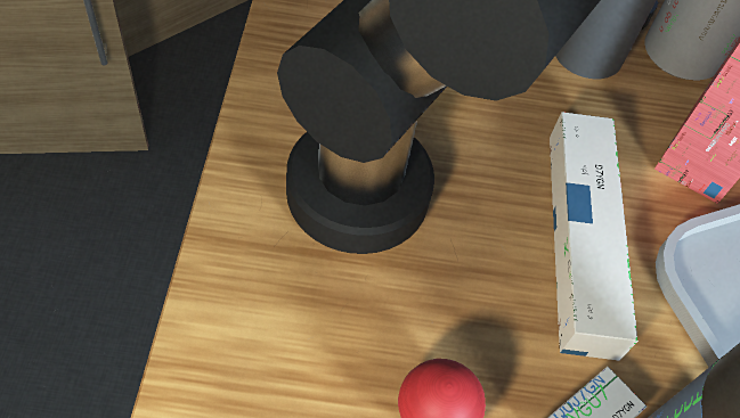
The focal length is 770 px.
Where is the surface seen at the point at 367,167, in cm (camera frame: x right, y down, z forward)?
(-0.2, -2.8, 53.6)

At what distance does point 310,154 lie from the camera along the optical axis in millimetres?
596

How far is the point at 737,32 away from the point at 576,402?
0.371 meters

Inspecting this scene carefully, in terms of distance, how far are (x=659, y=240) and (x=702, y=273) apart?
0.041 m

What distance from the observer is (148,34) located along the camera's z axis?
159.2cm

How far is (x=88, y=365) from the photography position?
122.6 cm

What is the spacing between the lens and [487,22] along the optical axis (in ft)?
1.173

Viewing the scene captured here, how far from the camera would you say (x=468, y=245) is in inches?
23.80

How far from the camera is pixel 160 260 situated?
1.343m

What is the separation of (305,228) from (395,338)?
0.359 ft

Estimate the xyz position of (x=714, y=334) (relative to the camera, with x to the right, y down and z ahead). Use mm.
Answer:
(257, 94, 578)

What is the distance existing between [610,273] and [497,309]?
85 mm

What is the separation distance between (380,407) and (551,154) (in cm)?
27.0

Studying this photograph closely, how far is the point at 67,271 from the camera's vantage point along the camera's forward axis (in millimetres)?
1314

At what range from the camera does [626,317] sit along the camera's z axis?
21.32 inches

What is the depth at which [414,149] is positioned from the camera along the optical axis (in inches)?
23.93

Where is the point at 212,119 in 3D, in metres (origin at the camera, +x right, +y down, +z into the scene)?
(-0.313, -0.179, 1.530)

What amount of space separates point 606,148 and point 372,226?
0.208 meters
